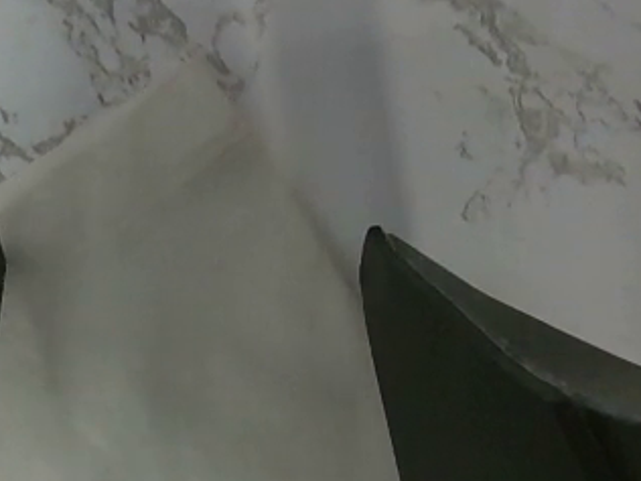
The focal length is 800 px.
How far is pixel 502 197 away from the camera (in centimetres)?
16.5

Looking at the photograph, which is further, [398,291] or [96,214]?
[96,214]

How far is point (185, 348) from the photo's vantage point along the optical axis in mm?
159

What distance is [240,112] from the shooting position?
0.155 meters

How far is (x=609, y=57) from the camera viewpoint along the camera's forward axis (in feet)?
0.543

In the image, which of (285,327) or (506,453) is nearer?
(506,453)

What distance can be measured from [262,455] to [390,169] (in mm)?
62

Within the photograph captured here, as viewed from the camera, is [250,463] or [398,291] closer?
[398,291]

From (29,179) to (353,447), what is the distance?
0.083m

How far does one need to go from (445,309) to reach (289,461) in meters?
0.069

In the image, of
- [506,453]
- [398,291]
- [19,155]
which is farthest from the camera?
[19,155]

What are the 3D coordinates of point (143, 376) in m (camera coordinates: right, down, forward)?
(-0.035, 0.027, 0.158)

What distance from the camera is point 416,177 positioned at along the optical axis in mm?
162

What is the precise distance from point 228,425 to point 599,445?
101 millimetres

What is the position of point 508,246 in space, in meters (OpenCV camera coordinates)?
(0.036, 0.001, 0.166)

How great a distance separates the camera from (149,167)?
0.154 meters

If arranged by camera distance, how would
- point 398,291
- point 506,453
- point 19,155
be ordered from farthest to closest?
point 19,155
point 398,291
point 506,453

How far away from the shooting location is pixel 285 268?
0.160m

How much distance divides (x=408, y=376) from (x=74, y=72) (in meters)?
0.084

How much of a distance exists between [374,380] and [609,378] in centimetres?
8.0

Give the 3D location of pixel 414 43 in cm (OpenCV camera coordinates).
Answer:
(1.9, -3.9, 15.9)

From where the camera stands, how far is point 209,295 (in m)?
0.158

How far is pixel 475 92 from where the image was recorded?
0.532 feet
